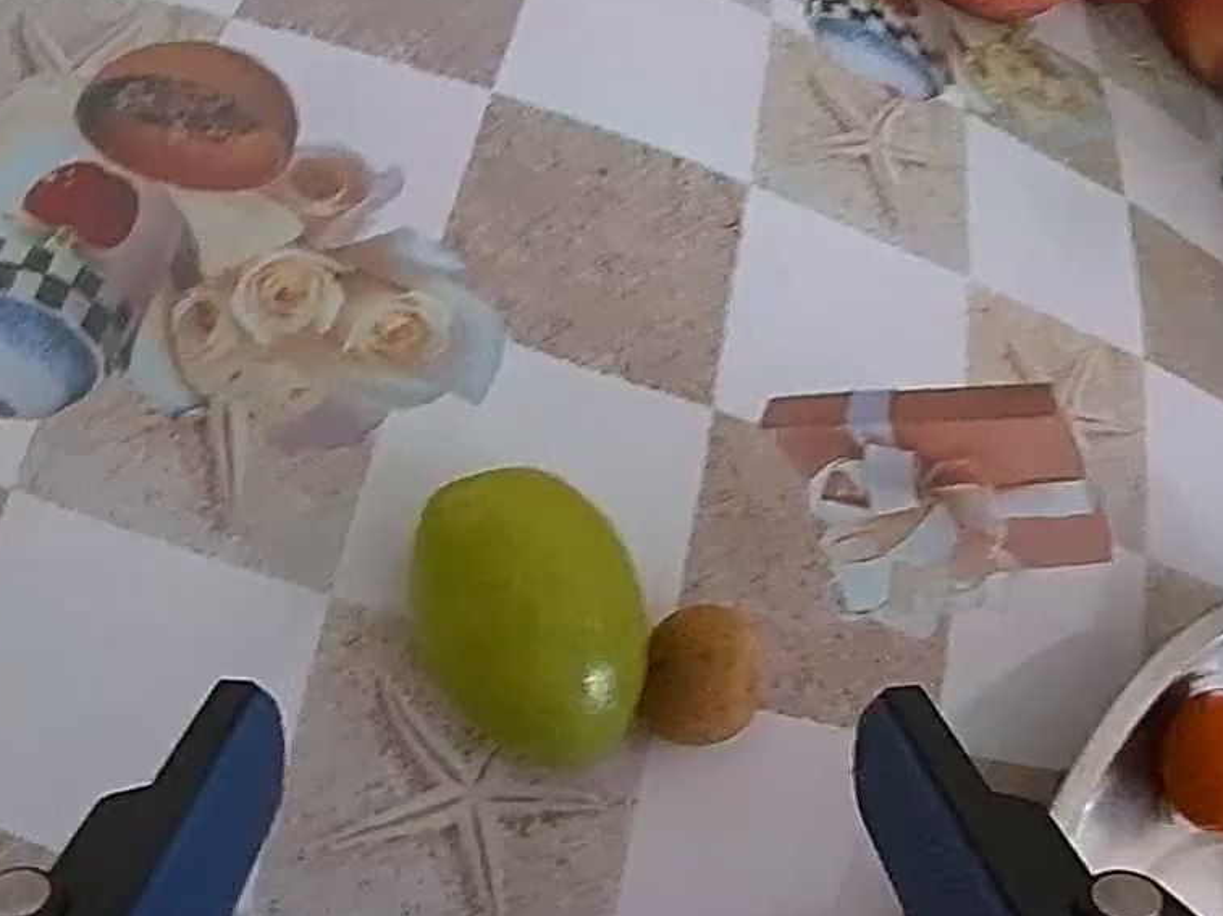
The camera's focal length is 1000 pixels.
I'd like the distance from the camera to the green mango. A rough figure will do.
16 centimetres
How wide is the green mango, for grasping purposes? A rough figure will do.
4 centimetres
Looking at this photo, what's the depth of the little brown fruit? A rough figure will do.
17 centimetres
